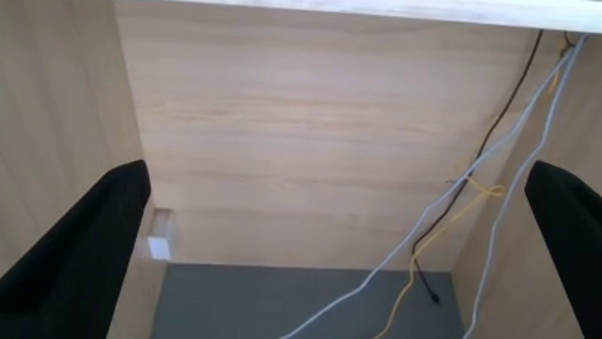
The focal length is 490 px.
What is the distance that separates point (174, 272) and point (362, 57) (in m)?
0.634

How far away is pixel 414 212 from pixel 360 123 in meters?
0.260

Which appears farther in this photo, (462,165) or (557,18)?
(462,165)

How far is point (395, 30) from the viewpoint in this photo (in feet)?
2.413

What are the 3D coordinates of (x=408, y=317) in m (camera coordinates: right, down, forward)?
(0.233, 0.320, 1.043)

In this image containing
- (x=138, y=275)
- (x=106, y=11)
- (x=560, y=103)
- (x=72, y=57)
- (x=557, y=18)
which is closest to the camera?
(x=557, y=18)

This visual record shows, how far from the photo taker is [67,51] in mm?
554

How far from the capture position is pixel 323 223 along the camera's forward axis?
3.313 feet

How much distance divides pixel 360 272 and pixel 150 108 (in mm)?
587

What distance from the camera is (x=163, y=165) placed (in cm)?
88.2

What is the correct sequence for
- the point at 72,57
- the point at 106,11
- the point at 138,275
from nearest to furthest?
1. the point at 72,57
2. the point at 106,11
3. the point at 138,275

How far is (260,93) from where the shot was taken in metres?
0.796

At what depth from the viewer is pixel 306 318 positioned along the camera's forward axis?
1030 millimetres

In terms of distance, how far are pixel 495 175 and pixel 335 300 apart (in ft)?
1.379

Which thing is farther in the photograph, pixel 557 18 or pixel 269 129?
pixel 269 129

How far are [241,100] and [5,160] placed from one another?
410 millimetres

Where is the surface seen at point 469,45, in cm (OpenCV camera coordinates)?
(25.5, -18.3, 75.2)

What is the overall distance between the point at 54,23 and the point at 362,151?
0.529 meters

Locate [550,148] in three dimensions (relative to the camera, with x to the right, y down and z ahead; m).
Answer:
(0.393, -0.031, 0.776)

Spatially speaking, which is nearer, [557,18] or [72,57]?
[557,18]

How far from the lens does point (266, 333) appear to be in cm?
100.7

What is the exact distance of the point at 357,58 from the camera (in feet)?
2.501

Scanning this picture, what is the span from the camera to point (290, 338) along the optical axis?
39.44 inches
